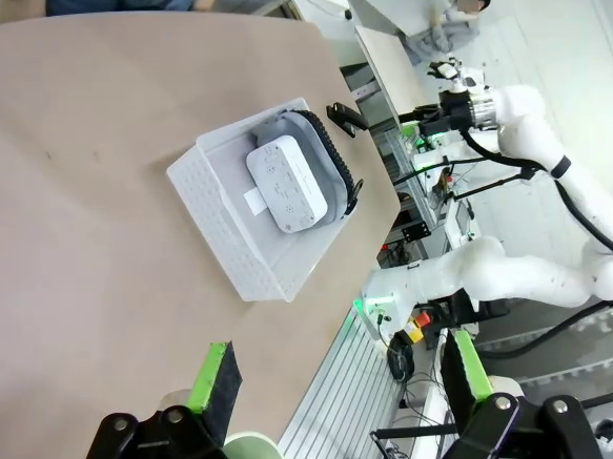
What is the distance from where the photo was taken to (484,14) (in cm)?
272.5

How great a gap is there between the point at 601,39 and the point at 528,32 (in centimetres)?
70.5

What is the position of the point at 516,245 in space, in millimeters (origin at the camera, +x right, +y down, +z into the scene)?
(2175, 149, 3525)

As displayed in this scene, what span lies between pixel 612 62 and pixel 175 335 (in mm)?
3738

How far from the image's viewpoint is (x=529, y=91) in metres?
0.69

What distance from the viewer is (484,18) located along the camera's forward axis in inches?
107.97

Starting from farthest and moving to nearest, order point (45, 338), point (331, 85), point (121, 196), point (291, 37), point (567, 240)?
point (567, 240)
point (331, 85)
point (291, 37)
point (121, 196)
point (45, 338)

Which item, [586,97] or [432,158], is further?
[586,97]

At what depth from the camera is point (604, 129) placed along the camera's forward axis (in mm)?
2588

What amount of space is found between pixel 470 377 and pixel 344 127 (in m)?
0.86

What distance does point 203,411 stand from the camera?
3.78 inches

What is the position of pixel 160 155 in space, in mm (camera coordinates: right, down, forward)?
(-177, -90, 433)

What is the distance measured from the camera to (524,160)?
689 millimetres

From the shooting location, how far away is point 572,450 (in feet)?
0.21

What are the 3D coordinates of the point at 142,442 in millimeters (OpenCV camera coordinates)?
(-44, 56, 84)

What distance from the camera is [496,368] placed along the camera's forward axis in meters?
3.15

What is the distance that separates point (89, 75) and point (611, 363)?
366.8cm

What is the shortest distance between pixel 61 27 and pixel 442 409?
4.220ft

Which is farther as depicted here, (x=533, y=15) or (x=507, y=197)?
(x=507, y=197)

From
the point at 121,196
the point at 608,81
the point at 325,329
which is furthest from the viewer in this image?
the point at 608,81

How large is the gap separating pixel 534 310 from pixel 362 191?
343.0cm

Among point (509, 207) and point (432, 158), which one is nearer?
point (432, 158)

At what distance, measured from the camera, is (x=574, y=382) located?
2.48m
